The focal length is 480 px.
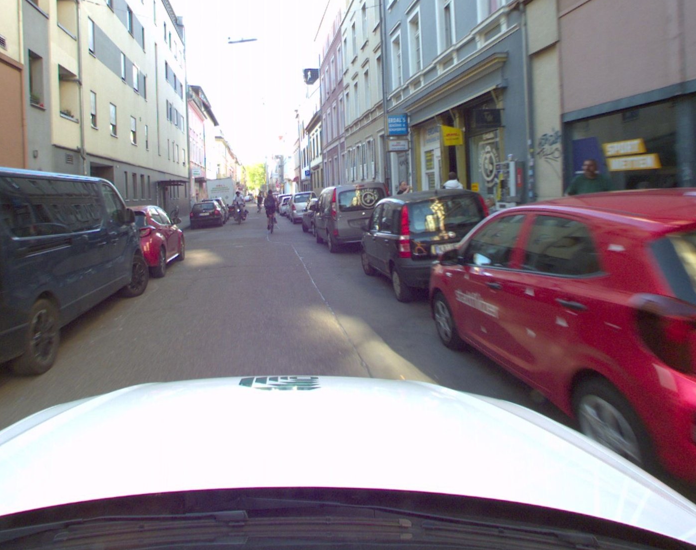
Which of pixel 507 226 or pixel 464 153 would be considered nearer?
pixel 507 226

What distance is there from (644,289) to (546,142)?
7.77 metres

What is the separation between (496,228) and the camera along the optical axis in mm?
4166

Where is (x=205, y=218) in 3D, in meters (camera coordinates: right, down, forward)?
(-7.54, -2.90, 24.54)

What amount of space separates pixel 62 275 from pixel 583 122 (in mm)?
8612

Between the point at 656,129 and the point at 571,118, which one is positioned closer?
the point at 656,129

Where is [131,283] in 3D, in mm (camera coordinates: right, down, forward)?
(-3573, 163, 7660)

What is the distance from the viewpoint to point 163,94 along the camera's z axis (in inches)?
1188

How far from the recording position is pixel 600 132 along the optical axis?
9.03 meters

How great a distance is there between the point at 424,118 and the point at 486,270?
12135 mm

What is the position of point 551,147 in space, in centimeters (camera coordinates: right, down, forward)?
(371, -238, 942)

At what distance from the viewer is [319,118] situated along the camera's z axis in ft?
133

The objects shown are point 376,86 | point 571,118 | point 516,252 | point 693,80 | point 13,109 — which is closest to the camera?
point 516,252

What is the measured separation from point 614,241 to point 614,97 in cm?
604

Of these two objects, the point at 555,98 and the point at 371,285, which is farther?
the point at 555,98

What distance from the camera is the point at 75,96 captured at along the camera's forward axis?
594 inches

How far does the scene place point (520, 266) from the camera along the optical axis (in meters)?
3.79

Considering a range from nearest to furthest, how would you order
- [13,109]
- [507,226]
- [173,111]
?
[507,226] < [13,109] < [173,111]

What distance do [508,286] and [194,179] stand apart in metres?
45.3

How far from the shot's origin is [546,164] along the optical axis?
968 centimetres

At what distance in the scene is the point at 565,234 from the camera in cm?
335

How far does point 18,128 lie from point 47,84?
2592mm

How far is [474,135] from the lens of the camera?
13.3 metres
